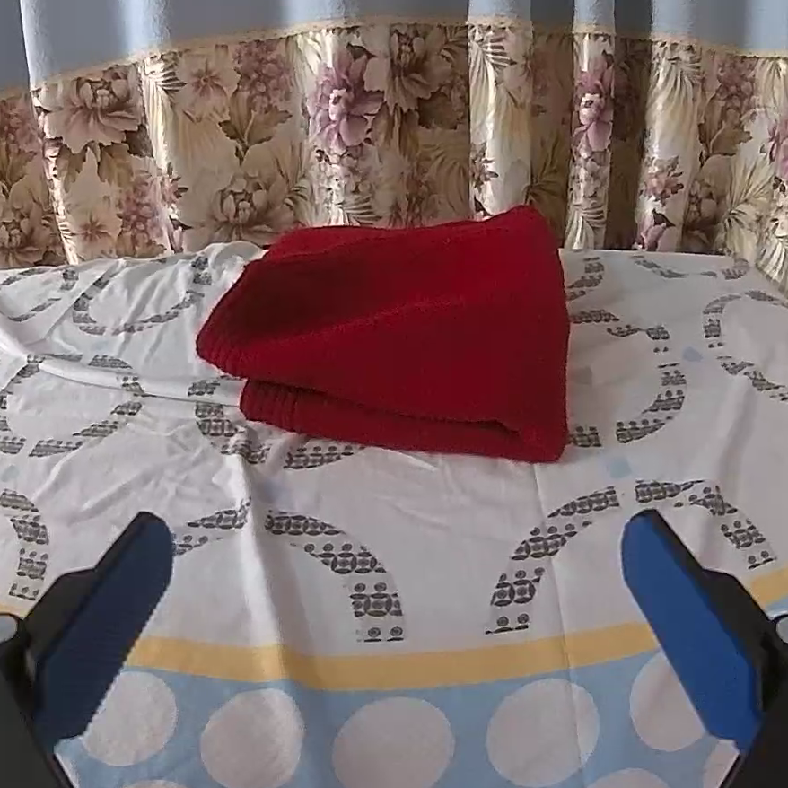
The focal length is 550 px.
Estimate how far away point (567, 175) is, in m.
0.686
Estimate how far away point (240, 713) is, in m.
0.189
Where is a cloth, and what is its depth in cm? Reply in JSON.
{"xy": [410, 339], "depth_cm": 32.0}
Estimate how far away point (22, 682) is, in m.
0.056
